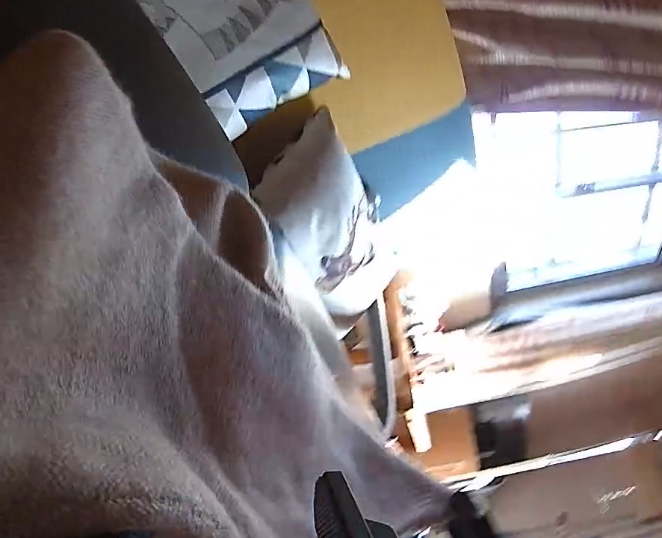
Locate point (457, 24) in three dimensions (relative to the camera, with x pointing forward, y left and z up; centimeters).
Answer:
(94.3, -31.7, 57.8)

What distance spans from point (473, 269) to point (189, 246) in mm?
1712

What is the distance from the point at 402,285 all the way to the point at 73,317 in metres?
1.609

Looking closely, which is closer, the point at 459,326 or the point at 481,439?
the point at 459,326

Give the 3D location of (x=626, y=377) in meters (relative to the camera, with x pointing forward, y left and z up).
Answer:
(2.587, -2.038, -0.590)

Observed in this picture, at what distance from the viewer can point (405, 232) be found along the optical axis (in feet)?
3.860

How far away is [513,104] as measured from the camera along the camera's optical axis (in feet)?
3.358

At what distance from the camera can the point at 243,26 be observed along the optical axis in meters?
0.604

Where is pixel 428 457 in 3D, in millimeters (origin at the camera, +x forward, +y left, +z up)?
(2302, -559, -983)

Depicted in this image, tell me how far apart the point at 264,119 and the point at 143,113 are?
1.989ft

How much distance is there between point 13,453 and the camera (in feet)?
0.211

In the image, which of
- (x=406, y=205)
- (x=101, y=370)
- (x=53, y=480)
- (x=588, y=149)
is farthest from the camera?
(x=588, y=149)

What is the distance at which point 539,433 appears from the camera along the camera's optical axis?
2.629 m

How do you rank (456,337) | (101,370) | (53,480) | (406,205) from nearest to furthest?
(53,480) → (101,370) → (406,205) → (456,337)

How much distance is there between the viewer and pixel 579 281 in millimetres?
1934

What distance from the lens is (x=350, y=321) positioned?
109.7 centimetres

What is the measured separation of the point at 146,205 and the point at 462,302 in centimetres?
184.6

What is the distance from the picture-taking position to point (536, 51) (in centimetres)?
93.7

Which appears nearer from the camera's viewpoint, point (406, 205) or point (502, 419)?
point (406, 205)

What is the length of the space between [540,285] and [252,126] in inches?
63.94

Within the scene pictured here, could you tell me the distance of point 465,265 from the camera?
172.6cm

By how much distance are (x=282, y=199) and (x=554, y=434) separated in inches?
104.37

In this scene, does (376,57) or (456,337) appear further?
(456,337)
